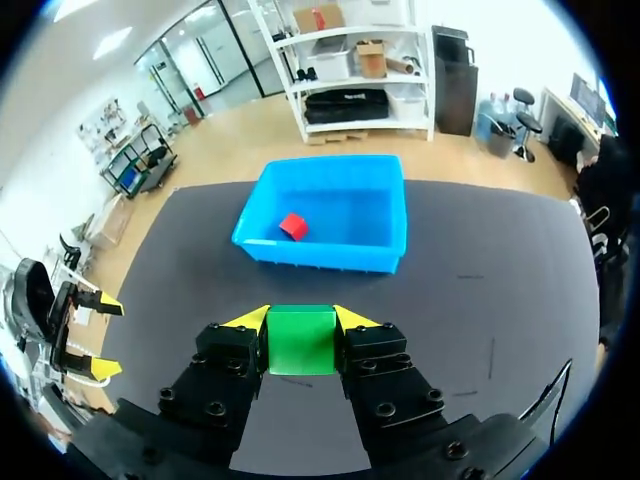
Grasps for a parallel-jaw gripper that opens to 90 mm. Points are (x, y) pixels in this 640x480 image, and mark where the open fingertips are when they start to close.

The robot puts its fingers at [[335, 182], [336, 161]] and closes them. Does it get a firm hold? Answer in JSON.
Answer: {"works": true}

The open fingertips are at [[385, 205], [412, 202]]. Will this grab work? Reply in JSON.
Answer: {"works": true}

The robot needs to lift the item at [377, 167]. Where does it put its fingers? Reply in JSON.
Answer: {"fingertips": [[285, 275], [320, 238]]}

